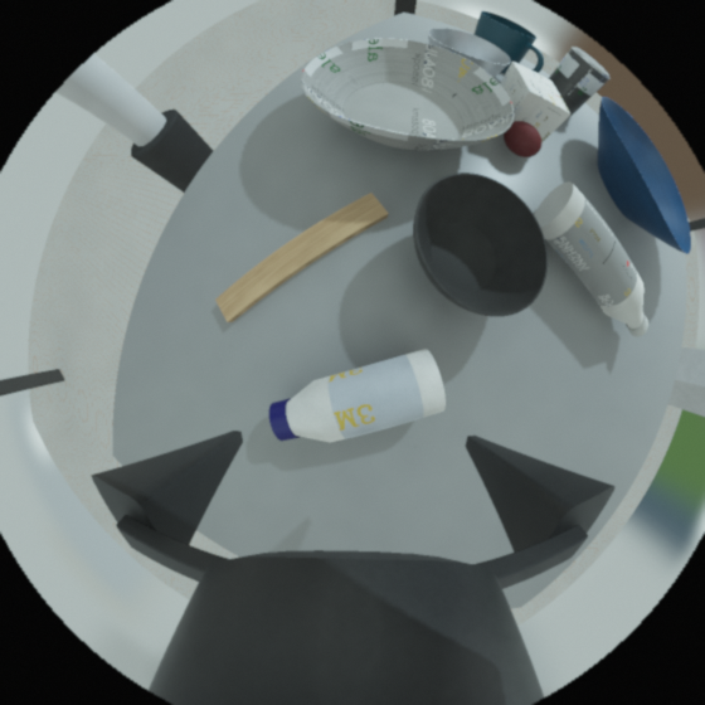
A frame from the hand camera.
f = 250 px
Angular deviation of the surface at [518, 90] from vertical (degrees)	0 deg
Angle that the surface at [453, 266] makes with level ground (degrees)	0 deg
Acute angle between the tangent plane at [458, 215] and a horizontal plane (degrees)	48 deg
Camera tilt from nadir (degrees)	6 deg
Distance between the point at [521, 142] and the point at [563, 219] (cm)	9.8 cm
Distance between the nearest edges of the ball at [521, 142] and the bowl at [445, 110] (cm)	2.1 cm
